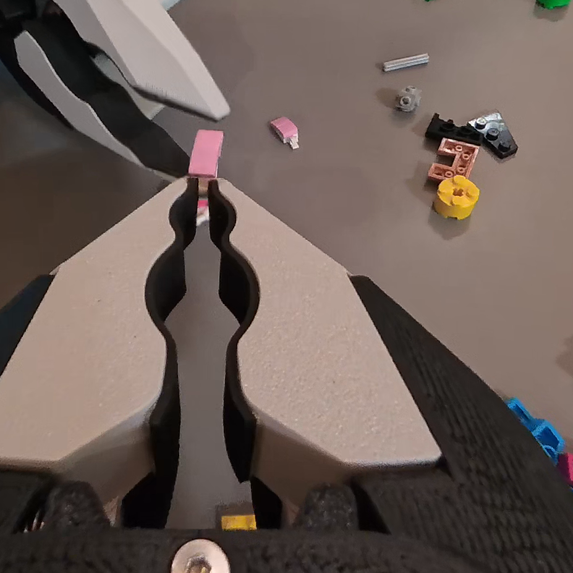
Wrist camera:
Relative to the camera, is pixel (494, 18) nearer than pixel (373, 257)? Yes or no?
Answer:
no
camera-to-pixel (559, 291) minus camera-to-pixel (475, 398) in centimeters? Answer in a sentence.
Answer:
With pixel (475, 398) set to zero depth, pixel (559, 291) sits at 13.2 cm.
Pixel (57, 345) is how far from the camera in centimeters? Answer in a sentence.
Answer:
Pixel (57, 345) sits 7.8 cm from the camera.
